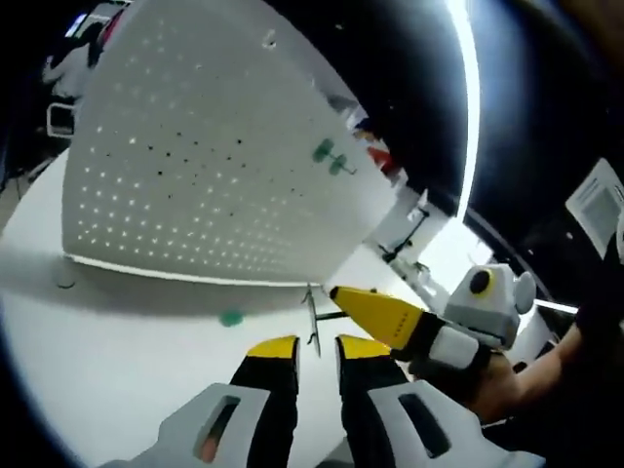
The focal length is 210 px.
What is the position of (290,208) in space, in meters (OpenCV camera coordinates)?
(-0.045, -0.055, 0.366)

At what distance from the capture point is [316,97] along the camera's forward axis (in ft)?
0.800

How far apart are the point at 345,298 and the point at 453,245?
572.9 centimetres

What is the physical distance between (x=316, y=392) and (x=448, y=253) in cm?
550.7

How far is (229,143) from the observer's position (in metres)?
0.226

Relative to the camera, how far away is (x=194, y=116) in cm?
17.5

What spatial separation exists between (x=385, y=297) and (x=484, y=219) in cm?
540.1

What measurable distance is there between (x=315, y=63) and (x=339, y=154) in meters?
3.021

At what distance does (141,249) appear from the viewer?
23.0 cm

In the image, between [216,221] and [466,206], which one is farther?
[466,206]

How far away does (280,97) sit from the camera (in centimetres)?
21.9

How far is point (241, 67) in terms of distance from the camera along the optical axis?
16.4 cm

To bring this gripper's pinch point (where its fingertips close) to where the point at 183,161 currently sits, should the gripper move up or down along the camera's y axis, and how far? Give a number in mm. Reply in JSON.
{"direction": "up", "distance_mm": 145}

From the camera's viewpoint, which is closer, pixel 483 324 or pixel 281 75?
pixel 483 324

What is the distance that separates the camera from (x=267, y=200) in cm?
32.6

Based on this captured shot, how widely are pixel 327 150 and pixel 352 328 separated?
49.4 cm

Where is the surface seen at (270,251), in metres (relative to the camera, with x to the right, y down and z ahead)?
(-0.091, 0.025, 0.414)

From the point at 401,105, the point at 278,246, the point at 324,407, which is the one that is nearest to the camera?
the point at 324,407

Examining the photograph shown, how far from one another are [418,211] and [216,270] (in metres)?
2.298

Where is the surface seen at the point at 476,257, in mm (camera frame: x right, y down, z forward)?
(4141, 488, 4150)

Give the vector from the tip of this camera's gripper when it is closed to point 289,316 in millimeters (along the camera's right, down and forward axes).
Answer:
(-57, 125, 322)

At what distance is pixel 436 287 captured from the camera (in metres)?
4.118

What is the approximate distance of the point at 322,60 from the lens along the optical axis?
2.217 meters

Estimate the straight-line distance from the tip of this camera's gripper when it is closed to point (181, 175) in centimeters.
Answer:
22.8

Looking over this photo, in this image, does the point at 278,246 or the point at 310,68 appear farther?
the point at 310,68

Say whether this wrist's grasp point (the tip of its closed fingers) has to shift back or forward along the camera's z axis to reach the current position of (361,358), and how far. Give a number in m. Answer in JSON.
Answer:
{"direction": "back", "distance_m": 0.046}

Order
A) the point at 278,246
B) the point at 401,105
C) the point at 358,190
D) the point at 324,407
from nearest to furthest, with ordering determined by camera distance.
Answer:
the point at 324,407 → the point at 278,246 → the point at 358,190 → the point at 401,105
